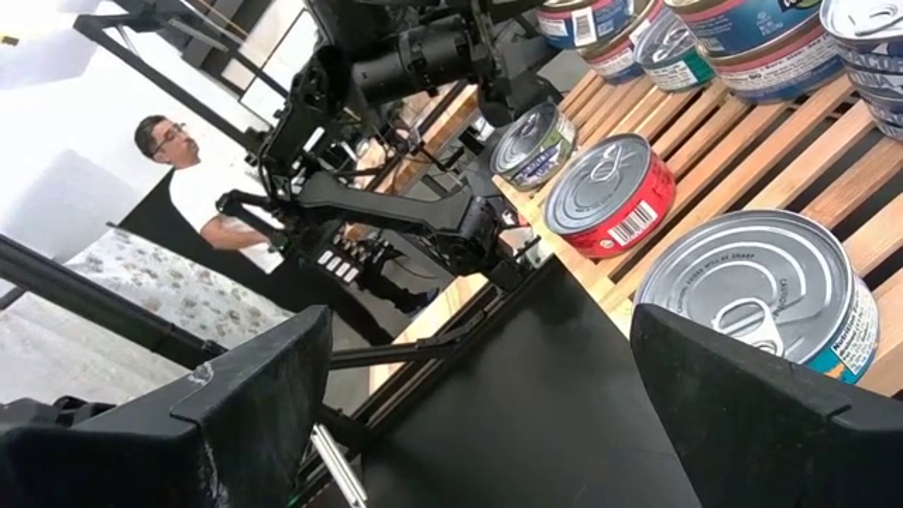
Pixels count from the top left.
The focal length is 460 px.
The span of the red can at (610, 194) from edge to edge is 7.7 cm.
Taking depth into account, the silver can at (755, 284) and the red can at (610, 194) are 12.2 cm apart.
